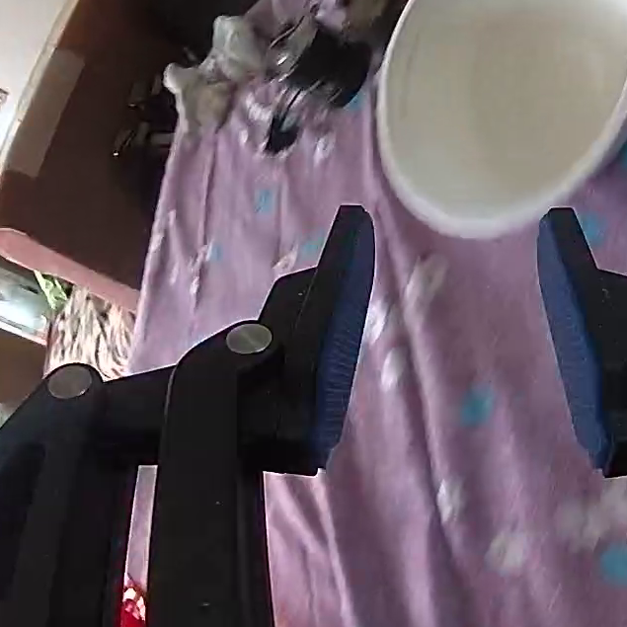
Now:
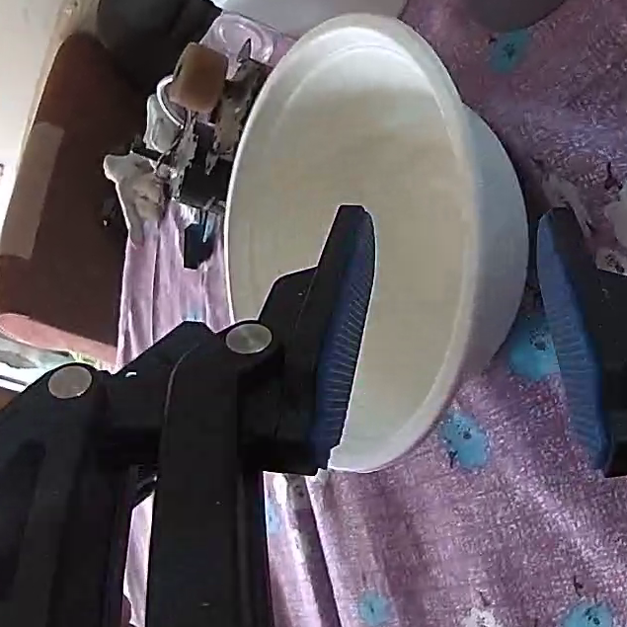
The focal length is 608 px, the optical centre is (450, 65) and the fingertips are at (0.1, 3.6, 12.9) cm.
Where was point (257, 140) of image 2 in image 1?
[429, 1]
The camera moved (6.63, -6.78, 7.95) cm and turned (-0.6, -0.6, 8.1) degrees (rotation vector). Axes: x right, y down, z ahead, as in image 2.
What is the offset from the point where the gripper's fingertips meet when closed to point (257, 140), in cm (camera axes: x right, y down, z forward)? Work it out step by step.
Same point in image 1: (429, 1)
Lens distortion: small
Without the rotation = (429, 1) rotated by (0.6, 0.6, -8.1) degrees = (426, -2)
Disparity in x = 426 - 257 = 169 px
Pixels from centre = 426 - 450 = -24 px
Depth = (focal length * move right - pixels from centre * move ahead) / disparity = (608 * 6.63 - (-24) * 7.95) / 169 = (4031.04 - (-190.8)) / 169 = 4221.84 / 169 = 25.0 cm
Right of the camera ~ -8.3 cm
Down from the camera ~ 3.2 cm
Offset = (right, down, depth) - fingertips = (-8.3, 3.2, 25.0) - (0.1, 3.6, 12.9) = (-8.4, -0.4, 12.1) cm
Between the fingers? no
